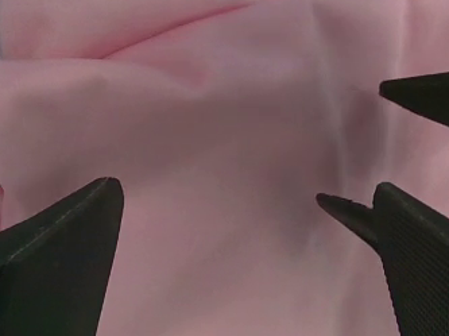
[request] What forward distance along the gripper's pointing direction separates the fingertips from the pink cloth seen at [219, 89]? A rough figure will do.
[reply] 5 centimetres.
